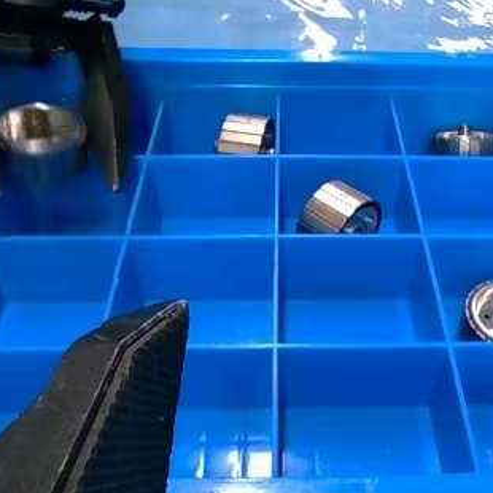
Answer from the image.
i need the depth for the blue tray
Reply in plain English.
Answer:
Looks like 20.7 cm.
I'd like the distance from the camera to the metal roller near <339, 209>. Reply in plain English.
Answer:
That's 24.2 cm.
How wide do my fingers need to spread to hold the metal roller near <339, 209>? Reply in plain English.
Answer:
Approximately 2.9 cm.
